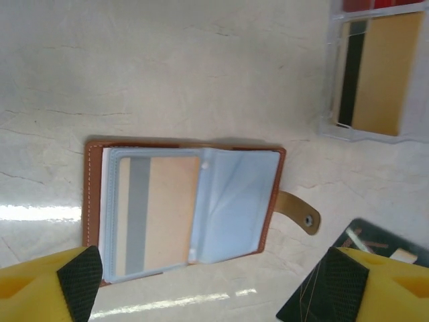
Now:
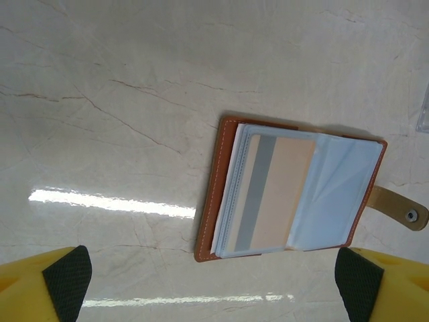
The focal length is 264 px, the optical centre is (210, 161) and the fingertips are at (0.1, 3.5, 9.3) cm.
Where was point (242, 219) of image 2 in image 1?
[127, 242]
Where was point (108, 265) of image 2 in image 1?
out of view
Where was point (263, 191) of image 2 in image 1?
[147, 212]
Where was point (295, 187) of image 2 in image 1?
[185, 204]
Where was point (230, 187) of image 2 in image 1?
[106, 212]
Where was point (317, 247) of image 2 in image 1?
[227, 257]
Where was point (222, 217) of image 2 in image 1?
[104, 243]
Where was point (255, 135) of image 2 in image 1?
[124, 158]
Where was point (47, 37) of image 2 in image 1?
out of view
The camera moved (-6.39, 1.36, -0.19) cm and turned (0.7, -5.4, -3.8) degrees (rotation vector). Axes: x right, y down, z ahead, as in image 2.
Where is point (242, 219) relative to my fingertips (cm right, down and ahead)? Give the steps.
In image 1: (127, 242)
Lens distortion: small
With the camera's turn undone = (127, 242) rotated by (-0.7, 5.4, 3.8) degrees = (148, 239)
Disparity in x = 148 - 242 = -94 px
Pixels from centre = 148 - 210 = -62 px
Depth = (focal length · move right - pixels from centre · move ahead) / disparity = (264 · (-6.39) - (-62) · (-0.19)) / (-94) = (-1686.96 - 11.78) / (-94) = -1698.74 / (-94) = 18.1 cm
Right of the camera = (x - centre x) · depth / focal length = (242 - 210) · 18.1 / 264 = 2.2 cm
Down from the camera = (y - centre y) · depth / focal length = (219 - 161) · 18.1 / 264 = 4.0 cm
From the fingertips = (right, down, depth) - fingertips = (2.2, 4.0, 18.1) - (0.1, 3.5, 9.3) = (2.1, 0.5, 8.8) cm
Between the fingers? no
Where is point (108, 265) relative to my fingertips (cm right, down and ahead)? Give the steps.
In image 1: out of view, so can't triangulate
Depth ≈ 16.7 cm
Right of the camera = (x - centre x) · depth / focal length = (108 - 210) · 16.7 / 264 = -6.5 cm
Down from the camera = (y - centre y) · depth / focal length = (265 - 161) · 16.7 / 264 = 6.6 cm
From the fingertips = (right, down, depth) - fingertips = (-6.5, 6.6, 16.7) - (0.1, 3.5, 9.3) = (-6.6, 3.1, 7.4) cm
Between the fingers? no
